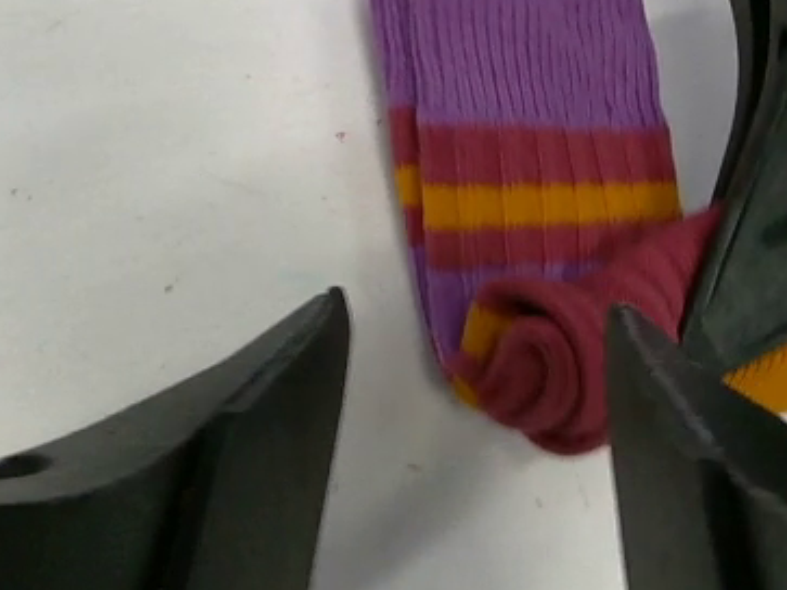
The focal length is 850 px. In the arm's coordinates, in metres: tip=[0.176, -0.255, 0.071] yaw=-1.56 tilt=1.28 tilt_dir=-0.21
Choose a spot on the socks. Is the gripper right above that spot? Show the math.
Socks: pixel (523, 126)
Where the gripper would land: (326, 360)
Error right in the image ~ 0.038 m
Error up in the image ~ 0.061 m
Image right, in the arm's axes = (cos(yaw), sin(yaw)) = (cos(-1.56), sin(-1.56)) = (0.011, -1.000)
Image up, in the arm's axes = (-sin(yaw), cos(yaw)) = (1.000, 0.011)
Move = error right * image right + error up * image up = 0.038 * (0.011, -1.000) + 0.061 * (1.000, 0.011) = (0.061, -0.037) m
New position = tip + move = (0.176, -0.255) + (0.061, -0.037) = (0.237, -0.292) m
Distance to move = sqrt(0.061**2 + (-0.037)**2) = 0.071 m
Lined up (within 0.02 m)? 0.071 >= 0.02, so no
